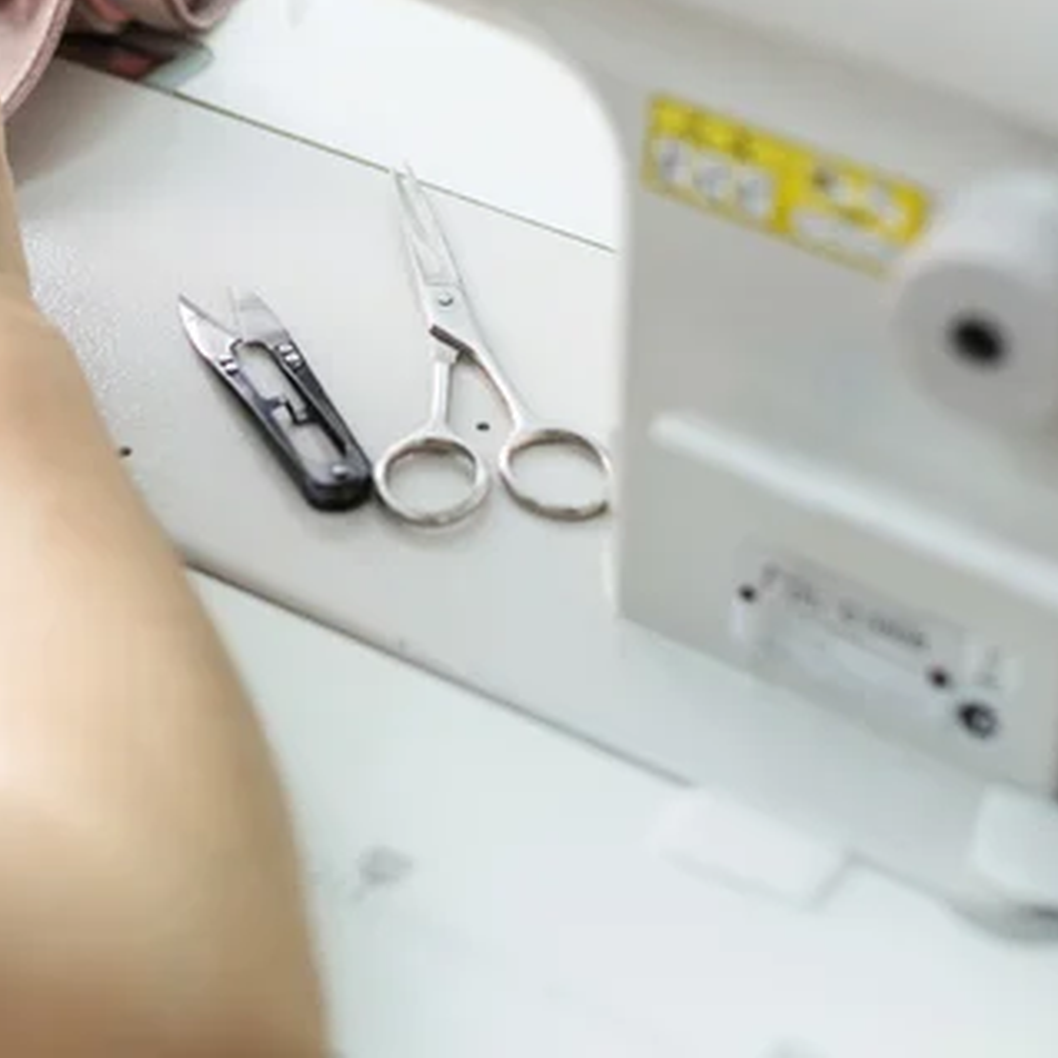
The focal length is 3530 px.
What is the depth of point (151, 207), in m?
1.103
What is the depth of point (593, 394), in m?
1.007
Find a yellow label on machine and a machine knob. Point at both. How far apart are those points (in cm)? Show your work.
Yellow label on machine: pixel (780, 187), depth ≈ 82.4 cm
Machine knob: pixel (1013, 304), depth ≈ 76.6 cm
Gap in the image plane ≈ 5.0 cm
Depth gap = 82.4 - 76.6 = 5.8 cm
Distance = √(gap in the image plane² + depth gap²) = √(5.0² + 5.8²) = 7.7 cm
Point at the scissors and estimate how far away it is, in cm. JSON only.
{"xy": [444, 387], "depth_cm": 100.5}
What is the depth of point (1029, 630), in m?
0.847
